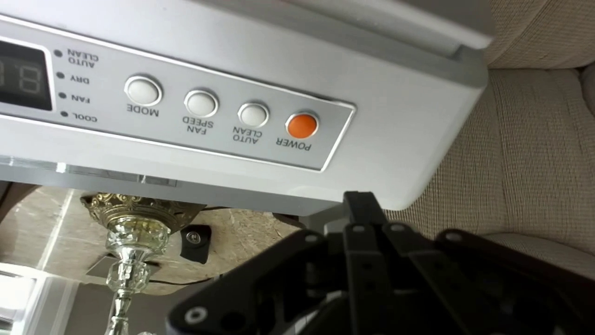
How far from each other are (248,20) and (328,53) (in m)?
0.039

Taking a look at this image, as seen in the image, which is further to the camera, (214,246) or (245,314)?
(214,246)

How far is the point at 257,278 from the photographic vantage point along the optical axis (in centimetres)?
9.8

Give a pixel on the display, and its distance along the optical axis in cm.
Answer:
[23, 77], 14.3 cm

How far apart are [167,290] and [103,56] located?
45.51 inches

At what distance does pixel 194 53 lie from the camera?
14.7cm

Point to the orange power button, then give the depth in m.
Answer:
(302, 125), 0.178 m

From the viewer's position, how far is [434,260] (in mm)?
100

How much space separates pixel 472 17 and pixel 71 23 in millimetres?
182

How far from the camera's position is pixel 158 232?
2.110 ft

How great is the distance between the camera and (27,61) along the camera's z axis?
5.45 inches

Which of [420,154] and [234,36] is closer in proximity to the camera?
[234,36]

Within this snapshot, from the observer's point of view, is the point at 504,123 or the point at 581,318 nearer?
the point at 581,318

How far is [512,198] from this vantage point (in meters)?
0.603

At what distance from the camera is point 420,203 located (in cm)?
57.0

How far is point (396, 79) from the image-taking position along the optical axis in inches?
6.72

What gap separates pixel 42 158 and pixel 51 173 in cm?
9.2

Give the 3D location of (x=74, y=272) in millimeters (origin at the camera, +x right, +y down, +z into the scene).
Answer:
(-635, 291, 960)

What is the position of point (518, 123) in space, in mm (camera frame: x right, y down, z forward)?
(408, -86, 636)
